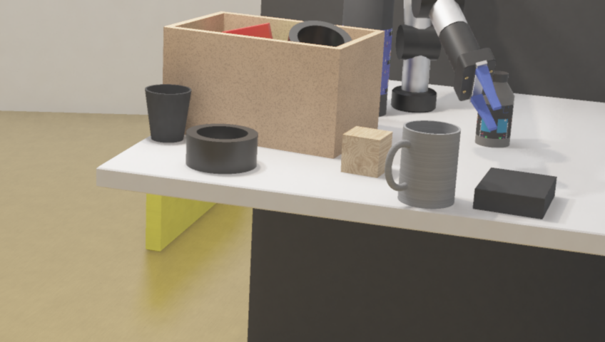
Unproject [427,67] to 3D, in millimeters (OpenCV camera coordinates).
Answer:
(225, -187, 2107)

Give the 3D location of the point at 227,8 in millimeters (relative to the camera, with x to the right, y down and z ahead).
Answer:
(-287, -629, 4518)

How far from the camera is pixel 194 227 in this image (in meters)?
3.365

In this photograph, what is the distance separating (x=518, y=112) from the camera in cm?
215.0

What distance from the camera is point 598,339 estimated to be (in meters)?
2.397

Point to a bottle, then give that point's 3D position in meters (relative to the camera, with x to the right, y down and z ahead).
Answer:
(499, 115), at (0.316, -0.089, 1.885)

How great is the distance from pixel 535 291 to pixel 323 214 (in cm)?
93.5

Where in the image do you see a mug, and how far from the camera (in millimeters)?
(426, 164), 1559 millimeters

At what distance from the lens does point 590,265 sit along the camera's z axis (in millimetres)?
2361

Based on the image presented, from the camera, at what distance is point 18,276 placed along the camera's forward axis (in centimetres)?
294.9

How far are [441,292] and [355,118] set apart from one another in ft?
2.384

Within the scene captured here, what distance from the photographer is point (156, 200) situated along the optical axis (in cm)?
312.1

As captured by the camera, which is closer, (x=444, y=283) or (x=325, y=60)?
(x=325, y=60)

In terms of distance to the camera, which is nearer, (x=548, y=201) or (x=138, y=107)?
(x=548, y=201)

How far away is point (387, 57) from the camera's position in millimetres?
2043

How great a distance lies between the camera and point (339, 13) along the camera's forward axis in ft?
7.749

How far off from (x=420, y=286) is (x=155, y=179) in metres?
0.957

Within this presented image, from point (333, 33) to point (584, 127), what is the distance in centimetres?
50.8

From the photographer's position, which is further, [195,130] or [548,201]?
[195,130]
